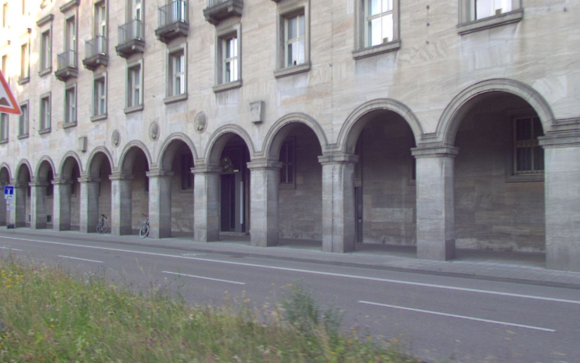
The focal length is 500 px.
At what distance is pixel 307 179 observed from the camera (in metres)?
22.7

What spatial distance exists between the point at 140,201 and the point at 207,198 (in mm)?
11205

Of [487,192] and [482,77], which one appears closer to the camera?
[482,77]

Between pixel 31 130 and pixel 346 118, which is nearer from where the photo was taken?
pixel 346 118

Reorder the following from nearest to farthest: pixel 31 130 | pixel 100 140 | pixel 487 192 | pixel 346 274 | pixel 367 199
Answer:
pixel 346 274 → pixel 487 192 → pixel 367 199 → pixel 100 140 → pixel 31 130

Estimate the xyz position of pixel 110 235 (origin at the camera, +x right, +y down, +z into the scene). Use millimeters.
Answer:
(-10382, 3023, 28990)

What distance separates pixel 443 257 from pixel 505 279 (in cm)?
296

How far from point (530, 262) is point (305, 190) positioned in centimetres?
1057

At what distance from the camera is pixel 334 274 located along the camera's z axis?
1318cm

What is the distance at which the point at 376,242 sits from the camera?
20.2 meters

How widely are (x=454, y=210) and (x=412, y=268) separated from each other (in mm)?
2601

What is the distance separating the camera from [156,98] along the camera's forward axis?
81.2ft

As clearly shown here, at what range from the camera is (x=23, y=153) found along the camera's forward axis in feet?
117

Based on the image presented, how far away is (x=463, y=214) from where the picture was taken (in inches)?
705

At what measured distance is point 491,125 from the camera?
17.4 m

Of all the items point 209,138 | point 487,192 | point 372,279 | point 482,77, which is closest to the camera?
point 372,279

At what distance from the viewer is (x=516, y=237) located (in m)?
16.7

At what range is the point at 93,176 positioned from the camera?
29502mm

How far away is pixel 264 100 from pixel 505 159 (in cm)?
898

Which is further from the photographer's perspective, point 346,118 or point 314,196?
point 314,196

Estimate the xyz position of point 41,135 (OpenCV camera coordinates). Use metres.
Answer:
(-16.56, -2.95, 33.53)

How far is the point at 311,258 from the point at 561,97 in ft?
27.0

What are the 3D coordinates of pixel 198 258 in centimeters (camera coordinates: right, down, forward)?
(-315, 257, 1729)
